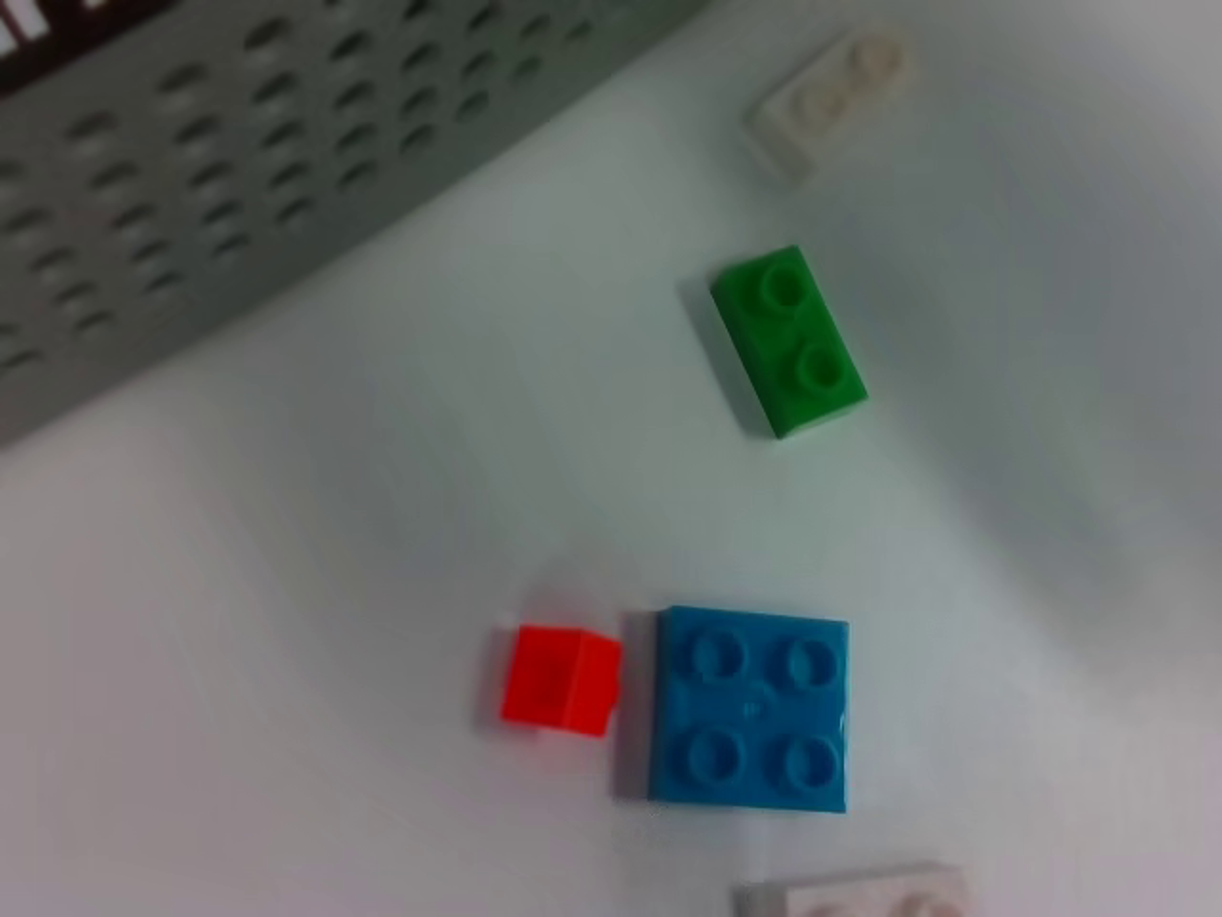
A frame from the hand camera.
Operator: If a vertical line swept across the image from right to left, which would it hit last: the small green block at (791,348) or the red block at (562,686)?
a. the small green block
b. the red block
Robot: b
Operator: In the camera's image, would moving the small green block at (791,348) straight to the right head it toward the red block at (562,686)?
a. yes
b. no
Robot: b
